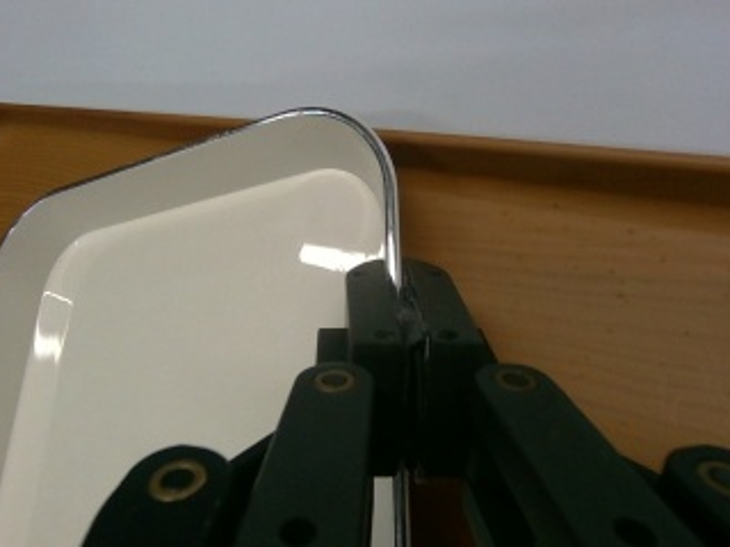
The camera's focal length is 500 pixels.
How do pixel column 115, row 226 and pixel column 87, row 39 compare, which is closer to the camera?
Answer:
pixel column 115, row 226
what's the real distance pixel column 115, row 226 to pixel column 541, row 402
Give it in cm. Round it.
Answer:
16
Estimate depth: pixel column 546, row 133. Give it in cm. Round it.
Answer:
12
What's the range from the camera to pixel column 445, row 131, in cm? Round it.
Answer:
13
I need the actual distance from pixel column 87, row 39 to pixel column 334, row 377, not the on-screen one. Give it in cm. Round it.
Answer:
25
Checking: how far is pixel column 420, row 176 from my camera right now, in cm? Round it.
Answer:
12
What depth would a depth sensor at the camera report for pixel column 541, row 402, in cm? Round it.
Answer:
7
camera to pixel column 334, row 377 distance pls
Give it in cm. Round it.
Answer:
7
